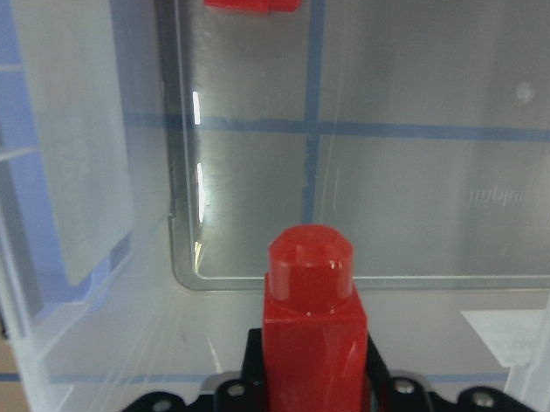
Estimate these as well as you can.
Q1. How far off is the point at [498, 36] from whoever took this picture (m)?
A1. 0.281 m

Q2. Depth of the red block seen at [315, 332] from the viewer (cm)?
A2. 11.6 cm

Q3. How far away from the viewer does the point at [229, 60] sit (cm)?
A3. 27.9 cm

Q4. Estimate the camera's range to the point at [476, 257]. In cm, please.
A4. 34.2 cm

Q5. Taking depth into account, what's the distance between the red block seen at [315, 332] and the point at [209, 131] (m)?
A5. 0.209 m

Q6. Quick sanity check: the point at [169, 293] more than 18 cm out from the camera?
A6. Yes

